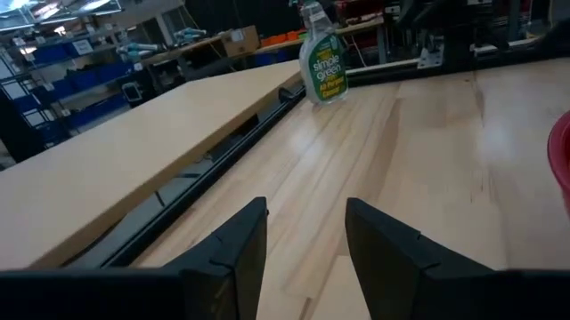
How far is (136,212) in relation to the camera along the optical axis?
1.551ft

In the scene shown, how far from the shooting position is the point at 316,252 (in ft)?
0.97

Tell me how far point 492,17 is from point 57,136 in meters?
4.55

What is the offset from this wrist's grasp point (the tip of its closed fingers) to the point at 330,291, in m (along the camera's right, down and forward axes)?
(0.028, 0.093, 0.142)

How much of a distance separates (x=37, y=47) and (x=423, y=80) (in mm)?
4663

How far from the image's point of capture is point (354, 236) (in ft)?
0.31

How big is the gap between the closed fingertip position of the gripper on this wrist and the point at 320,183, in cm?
29.5

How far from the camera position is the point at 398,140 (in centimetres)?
44.4

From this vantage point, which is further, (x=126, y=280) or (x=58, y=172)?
(x=58, y=172)

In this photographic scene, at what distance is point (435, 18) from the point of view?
45.0cm

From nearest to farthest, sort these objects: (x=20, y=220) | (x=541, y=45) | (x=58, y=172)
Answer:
(x=20, y=220)
(x=541, y=45)
(x=58, y=172)

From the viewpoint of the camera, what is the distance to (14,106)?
3271 millimetres

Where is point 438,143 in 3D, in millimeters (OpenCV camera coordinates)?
(214, -28, 405)

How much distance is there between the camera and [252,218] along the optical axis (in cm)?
8.5

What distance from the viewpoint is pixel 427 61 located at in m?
0.68

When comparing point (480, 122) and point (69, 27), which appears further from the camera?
point (69, 27)

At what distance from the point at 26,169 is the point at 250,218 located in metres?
1.00

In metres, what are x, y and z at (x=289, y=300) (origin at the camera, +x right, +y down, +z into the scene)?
(0.002, 0.122, 0.257)

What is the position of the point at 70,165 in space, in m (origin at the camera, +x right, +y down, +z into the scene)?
(-0.526, 0.006, 0.695)

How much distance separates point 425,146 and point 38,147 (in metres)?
4.38

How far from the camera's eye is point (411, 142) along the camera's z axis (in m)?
0.43

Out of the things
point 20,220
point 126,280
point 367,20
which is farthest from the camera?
point 367,20

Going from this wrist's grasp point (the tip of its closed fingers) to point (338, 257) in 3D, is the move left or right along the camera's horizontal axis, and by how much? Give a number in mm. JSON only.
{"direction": "right", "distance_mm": 41}

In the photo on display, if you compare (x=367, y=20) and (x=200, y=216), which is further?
(x=367, y=20)

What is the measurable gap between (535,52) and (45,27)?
5.01m

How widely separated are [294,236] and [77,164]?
0.63 metres

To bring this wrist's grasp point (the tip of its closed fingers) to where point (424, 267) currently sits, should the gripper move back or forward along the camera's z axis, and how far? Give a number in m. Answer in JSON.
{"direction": "back", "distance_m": 0.050}
